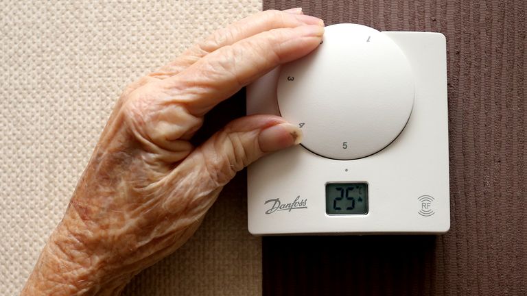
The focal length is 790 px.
What is the depth value of the digital display?
Options: 332 millimeters | 212 millimeters
332 millimeters
I'd like the distance from the camera to the plastic casing.
Options: 643 millimeters | 333 millimeters
333 millimeters
i need the depth for the danfoss thermostat at (356, 137)
Options: 492 millimeters | 222 millimeters | 330 millimeters
330 millimeters
Pixel (513, 219) and pixel (161, 134): which is further from the camera?
Options: pixel (513, 219) | pixel (161, 134)
pixel (513, 219)
Looking at this photo, what's the depth of the thermostat dial?
Options: 327 millimeters | 626 millimeters
327 millimeters
Can you tell how far pixel (521, 164) is from the camera?
Options: 359 millimeters | 194 millimeters | 1223 millimeters | 662 millimeters
359 millimeters
Next, the distance between the digital display at (346, 198) and the thermostat dial at (348, 92).
Options: 45 millimeters | 24 millimeters
45 millimeters
Distance from the danfoss thermostat at (356, 137) to the plastic casing at (377, 170) (mm)?
17 millimeters
